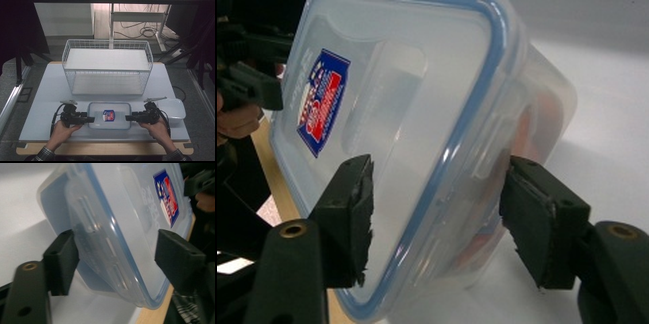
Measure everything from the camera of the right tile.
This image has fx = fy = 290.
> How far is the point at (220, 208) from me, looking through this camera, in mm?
409 mm
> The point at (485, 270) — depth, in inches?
6.0 in
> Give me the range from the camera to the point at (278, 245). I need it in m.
0.058 m
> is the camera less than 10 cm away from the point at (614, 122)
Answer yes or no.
no
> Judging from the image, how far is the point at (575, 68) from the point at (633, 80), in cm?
3.2 cm
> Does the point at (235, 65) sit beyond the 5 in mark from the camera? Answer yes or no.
yes
